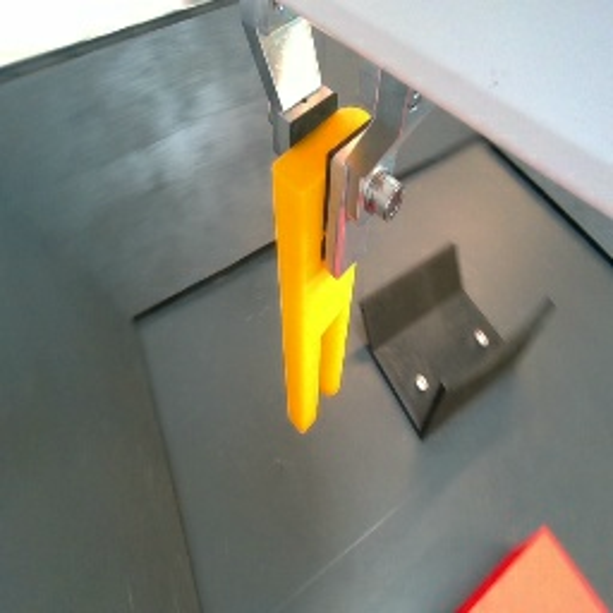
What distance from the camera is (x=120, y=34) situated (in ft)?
1.260

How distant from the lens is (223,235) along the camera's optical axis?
0.417 metres

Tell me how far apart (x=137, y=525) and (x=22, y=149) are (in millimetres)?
283

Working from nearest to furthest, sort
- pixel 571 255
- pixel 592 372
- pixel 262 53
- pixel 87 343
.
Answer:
1. pixel 262 53
2. pixel 87 343
3. pixel 592 372
4. pixel 571 255

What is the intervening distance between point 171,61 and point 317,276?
331 millimetres

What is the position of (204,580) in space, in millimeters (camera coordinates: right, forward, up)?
(-73, 288, -158)

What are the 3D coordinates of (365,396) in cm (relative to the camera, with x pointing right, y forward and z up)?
(6.2, 35.5, -6.2)

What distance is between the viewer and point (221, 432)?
0.342 metres

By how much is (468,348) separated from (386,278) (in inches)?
3.98

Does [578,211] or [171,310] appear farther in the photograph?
[578,211]

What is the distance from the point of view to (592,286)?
1.335 ft

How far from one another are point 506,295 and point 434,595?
0.245m

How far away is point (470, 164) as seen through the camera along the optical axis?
1.657 ft

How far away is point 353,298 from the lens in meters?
0.408

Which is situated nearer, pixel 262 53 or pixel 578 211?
pixel 262 53

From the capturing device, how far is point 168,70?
1.274 ft

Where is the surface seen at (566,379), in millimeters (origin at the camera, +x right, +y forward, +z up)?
(257, 357, -51)

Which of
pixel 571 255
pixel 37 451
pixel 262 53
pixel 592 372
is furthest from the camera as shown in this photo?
pixel 571 255

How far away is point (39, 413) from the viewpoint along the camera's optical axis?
10.48 inches

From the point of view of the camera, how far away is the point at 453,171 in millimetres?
499

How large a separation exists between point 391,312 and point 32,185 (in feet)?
1.174

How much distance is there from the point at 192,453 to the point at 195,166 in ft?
0.732

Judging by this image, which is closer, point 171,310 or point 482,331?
point 482,331
